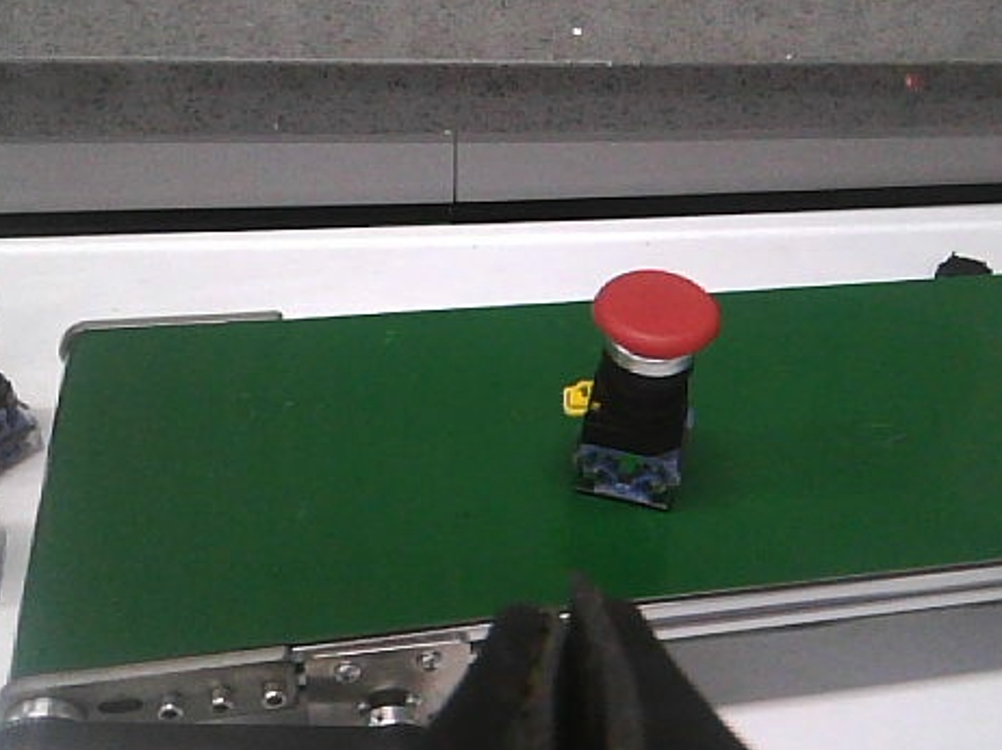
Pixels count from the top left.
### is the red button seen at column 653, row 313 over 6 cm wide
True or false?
false

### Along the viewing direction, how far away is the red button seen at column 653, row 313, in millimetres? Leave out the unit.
317

